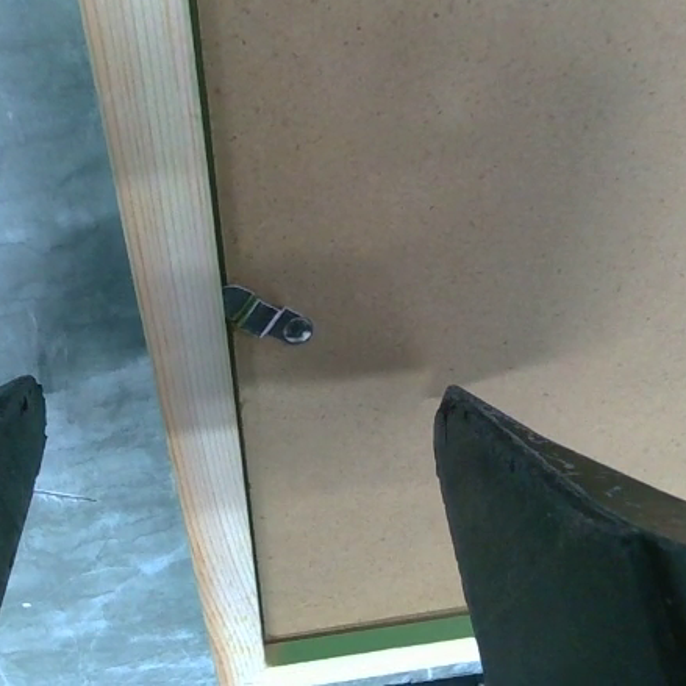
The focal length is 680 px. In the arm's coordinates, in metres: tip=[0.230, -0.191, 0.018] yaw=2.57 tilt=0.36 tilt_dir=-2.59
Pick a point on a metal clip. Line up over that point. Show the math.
Metal clip: pixel (257, 317)
Spot straight below the gripper: (239, 394)
Gap right in the image ~ 0.004 m
Gap up in the image ~ 0.018 m
Image right, in the arm's axes = (cos(yaw), sin(yaw)) = (cos(2.57), sin(2.57)) = (-0.841, 0.541)
Image up, in the arm's axes = (-sin(yaw), cos(yaw)) = (-0.541, -0.841)
Move = gap right * image right + gap up * image up = 0.004 * (-0.841, 0.541) + 0.018 * (-0.541, -0.841) = (-0.013, -0.013) m
New position = tip + move = (0.230, -0.191) + (-0.013, -0.013) = (0.217, -0.204) m
Length of the move = sqrt((-0.013)**2 + (-0.013)**2) = 0.018 m
Lined up already (within 0.02 m)? 0.018 < 0.02, so yes
